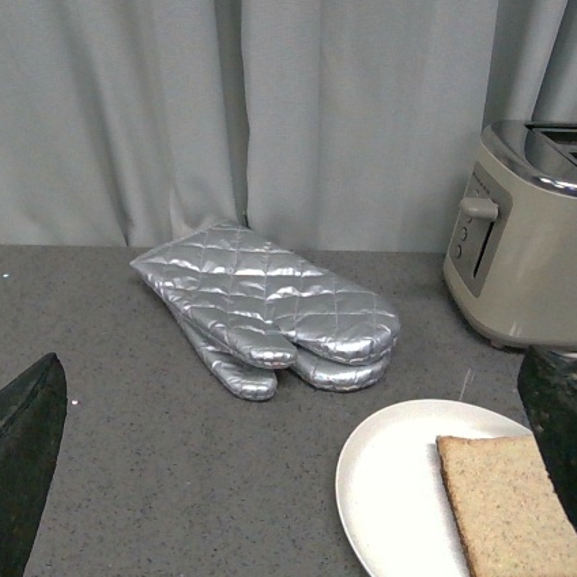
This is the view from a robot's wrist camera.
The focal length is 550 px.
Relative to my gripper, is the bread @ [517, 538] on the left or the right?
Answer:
right
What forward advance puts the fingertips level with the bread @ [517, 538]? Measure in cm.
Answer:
~13.9 centimeters
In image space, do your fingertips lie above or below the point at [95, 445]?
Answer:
above
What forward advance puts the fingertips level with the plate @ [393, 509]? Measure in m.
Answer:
~0.170 meters
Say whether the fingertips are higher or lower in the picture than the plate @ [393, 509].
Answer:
higher
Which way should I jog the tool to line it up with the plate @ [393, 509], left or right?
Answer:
right
